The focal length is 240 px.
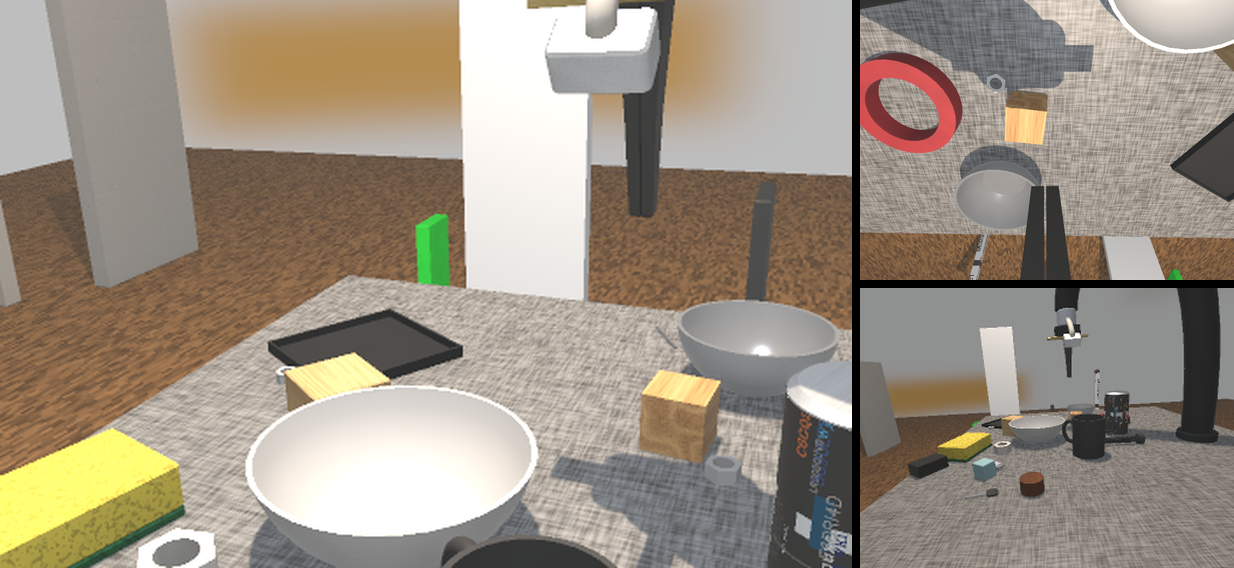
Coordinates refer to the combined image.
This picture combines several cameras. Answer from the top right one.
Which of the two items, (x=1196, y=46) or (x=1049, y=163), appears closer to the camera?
(x=1196, y=46)

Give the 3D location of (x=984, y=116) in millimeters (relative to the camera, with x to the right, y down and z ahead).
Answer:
(-74, -29, 287)

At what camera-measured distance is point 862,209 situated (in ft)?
1.276

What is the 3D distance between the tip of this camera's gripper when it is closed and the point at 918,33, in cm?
21.3

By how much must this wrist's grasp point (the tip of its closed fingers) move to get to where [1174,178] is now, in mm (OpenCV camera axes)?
(180, 27, 215)

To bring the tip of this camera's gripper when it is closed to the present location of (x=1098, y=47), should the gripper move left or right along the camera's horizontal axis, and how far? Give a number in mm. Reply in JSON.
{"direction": "right", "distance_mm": 52}

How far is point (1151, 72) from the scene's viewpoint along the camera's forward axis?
0.834 feet

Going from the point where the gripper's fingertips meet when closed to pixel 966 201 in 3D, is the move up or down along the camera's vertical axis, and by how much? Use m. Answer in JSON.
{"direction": "down", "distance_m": 0.056}

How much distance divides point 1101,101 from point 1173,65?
0.265 feet

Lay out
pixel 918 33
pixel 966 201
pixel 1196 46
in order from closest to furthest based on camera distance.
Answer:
pixel 1196 46, pixel 918 33, pixel 966 201

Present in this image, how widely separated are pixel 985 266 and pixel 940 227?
1640mm

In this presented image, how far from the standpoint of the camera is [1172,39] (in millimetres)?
196

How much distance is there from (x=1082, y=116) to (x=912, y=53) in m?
0.193

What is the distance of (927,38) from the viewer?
0.238m

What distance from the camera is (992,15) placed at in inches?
8.90

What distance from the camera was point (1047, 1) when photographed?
219mm

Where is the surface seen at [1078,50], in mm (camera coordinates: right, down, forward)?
(32, -90, 243)

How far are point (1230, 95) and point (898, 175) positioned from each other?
436mm

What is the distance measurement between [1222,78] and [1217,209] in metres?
0.224

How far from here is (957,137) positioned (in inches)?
12.03

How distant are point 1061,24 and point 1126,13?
0.214 ft

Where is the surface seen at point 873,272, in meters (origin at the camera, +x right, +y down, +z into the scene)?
(-1.373, 1.050, 1.900)

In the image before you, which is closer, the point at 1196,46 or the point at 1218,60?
the point at 1196,46

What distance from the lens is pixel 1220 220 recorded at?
391 mm

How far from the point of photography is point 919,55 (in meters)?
0.248

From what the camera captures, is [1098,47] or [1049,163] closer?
[1098,47]

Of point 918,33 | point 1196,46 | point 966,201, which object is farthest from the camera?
point 966,201
